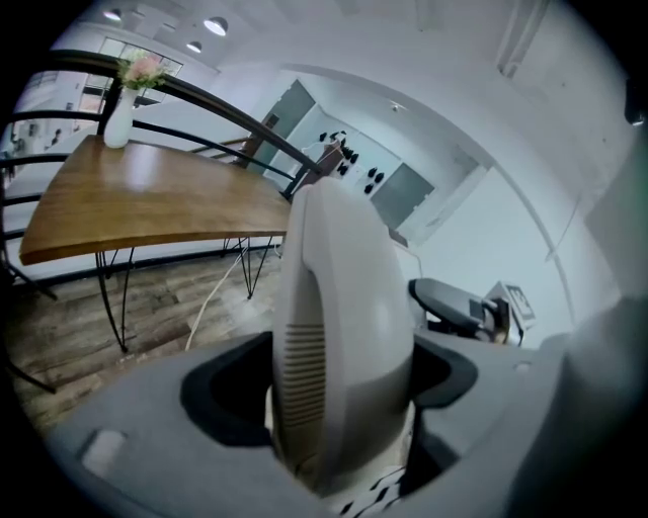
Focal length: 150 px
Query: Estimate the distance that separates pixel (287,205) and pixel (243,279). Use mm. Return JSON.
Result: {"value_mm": 895}
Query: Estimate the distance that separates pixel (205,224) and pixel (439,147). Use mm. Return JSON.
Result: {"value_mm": 5032}
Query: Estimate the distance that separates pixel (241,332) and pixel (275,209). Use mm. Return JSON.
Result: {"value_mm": 940}
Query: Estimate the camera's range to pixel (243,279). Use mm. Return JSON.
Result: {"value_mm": 1397}
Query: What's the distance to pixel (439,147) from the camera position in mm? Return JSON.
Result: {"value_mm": 2987}
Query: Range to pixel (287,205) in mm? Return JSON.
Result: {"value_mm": 1035}
